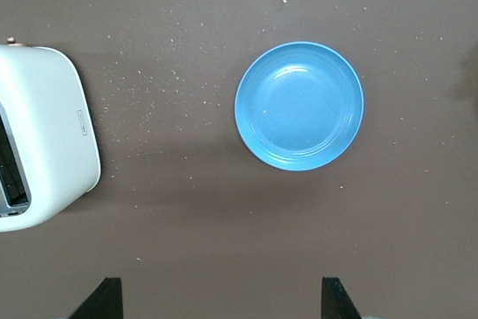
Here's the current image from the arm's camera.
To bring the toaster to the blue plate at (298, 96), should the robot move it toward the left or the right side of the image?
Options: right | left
right
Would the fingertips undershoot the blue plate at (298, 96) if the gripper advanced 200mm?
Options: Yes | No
Yes
